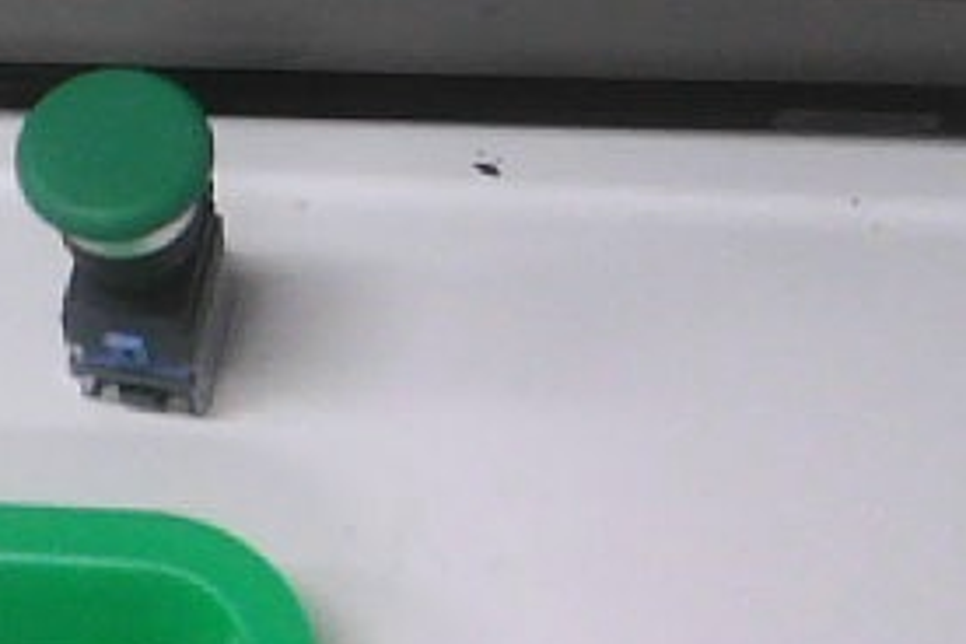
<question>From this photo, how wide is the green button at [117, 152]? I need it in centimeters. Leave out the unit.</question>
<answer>4</answer>
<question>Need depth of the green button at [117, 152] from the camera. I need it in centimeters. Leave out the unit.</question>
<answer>33</answer>
